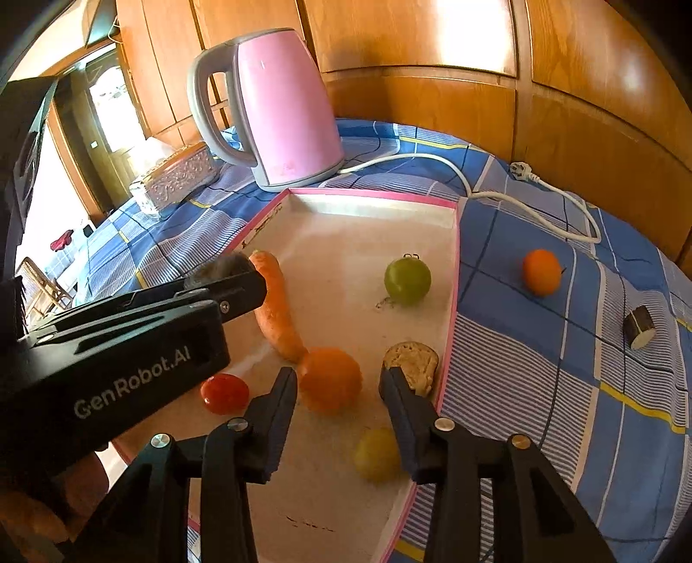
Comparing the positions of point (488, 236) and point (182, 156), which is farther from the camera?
point (182, 156)

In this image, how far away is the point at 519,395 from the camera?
0.438 feet

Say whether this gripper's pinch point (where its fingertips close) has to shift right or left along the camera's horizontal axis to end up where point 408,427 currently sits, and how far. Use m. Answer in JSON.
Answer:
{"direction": "right", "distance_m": 0.021}

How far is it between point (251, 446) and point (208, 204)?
423 millimetres

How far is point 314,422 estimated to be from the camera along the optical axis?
14.2cm

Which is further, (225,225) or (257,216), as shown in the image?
(225,225)

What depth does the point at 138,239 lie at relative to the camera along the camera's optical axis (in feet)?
1.262

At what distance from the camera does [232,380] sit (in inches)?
5.70

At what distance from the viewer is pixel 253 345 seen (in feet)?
0.596

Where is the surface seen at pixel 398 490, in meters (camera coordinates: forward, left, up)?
(0.110, -0.030, -0.097)

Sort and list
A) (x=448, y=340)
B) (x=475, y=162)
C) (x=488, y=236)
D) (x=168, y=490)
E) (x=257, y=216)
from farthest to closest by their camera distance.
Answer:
(x=475, y=162), (x=257, y=216), (x=488, y=236), (x=448, y=340), (x=168, y=490)

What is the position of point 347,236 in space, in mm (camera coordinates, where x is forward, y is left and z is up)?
(247, -8, 63)

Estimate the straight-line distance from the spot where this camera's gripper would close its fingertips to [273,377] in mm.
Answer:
57

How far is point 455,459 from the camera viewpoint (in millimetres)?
60

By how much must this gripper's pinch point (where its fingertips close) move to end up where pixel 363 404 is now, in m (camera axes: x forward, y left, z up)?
(0.017, -0.013, -0.022)

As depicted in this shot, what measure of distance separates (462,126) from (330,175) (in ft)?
0.765

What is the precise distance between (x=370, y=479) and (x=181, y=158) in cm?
56.0

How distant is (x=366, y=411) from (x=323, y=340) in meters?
0.057

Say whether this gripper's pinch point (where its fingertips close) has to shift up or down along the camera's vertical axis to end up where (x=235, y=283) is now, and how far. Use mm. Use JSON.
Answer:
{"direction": "up", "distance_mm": 45}

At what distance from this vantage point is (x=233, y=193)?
38.7 centimetres

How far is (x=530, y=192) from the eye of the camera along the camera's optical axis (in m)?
0.270

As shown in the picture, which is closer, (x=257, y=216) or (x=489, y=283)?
(x=489, y=283)

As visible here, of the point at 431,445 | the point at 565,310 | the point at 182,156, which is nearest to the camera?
the point at 431,445

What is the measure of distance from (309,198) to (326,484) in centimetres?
26.5

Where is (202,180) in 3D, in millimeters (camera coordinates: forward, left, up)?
(450, 280, 248)

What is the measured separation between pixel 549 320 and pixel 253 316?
0.236 metres

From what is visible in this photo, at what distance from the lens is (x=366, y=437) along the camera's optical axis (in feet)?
0.375
